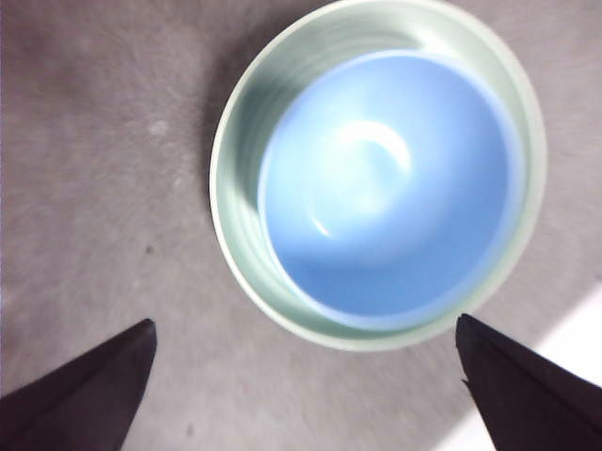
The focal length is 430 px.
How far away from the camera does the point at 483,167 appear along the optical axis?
23.3cm

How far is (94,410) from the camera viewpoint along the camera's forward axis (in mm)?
93

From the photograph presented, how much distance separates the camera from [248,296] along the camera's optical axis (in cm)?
26.5

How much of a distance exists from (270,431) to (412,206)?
0.177 m

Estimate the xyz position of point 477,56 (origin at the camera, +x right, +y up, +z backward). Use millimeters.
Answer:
(102, 102, -258)

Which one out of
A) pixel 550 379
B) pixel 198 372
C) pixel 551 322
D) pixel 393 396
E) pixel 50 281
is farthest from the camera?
pixel 551 322

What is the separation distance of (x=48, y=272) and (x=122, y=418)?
165mm

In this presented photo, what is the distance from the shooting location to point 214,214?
0.227 metres

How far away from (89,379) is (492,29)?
286mm

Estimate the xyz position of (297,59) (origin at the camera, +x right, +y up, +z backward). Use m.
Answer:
(-0.006, 0.091, -0.234)

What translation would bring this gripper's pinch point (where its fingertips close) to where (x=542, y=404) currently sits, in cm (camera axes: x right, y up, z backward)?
(4.5, -0.5, 4.0)

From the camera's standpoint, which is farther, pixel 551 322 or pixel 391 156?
pixel 551 322

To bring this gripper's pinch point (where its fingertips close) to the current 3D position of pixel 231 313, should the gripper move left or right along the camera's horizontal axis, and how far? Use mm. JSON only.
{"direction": "left", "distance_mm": 48}

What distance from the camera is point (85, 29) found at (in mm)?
217

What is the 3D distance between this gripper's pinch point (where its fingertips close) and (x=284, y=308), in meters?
0.131

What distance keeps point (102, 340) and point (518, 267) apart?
0.919 feet

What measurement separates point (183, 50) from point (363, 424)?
26.9cm

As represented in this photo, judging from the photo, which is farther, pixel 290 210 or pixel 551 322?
pixel 551 322

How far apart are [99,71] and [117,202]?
0.225ft

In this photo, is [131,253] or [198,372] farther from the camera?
[198,372]

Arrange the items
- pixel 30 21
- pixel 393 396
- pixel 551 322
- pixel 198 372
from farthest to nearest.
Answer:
1. pixel 551 322
2. pixel 393 396
3. pixel 198 372
4. pixel 30 21

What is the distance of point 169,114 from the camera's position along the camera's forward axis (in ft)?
0.769

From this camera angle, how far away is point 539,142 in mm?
291

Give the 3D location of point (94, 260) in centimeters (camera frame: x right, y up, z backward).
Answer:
(-11.9, -2.0, -24.0)

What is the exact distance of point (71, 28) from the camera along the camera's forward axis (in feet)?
0.708

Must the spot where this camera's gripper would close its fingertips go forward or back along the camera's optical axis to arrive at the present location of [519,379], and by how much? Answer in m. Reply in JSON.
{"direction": "back", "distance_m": 0.033}

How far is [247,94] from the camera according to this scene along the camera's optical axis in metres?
0.225
